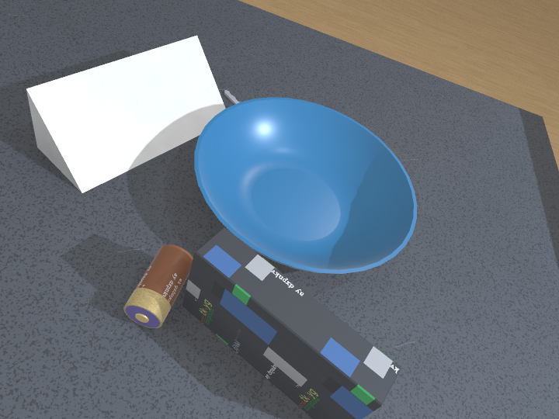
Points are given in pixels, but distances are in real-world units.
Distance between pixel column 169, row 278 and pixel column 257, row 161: 154 millimetres
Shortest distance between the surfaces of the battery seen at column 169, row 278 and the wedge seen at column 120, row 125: 82 millimetres
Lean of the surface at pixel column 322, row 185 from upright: 90°
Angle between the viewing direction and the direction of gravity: 42°
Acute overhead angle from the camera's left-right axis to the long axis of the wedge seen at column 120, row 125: 49°
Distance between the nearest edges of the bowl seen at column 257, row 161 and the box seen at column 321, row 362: 18 millimetres
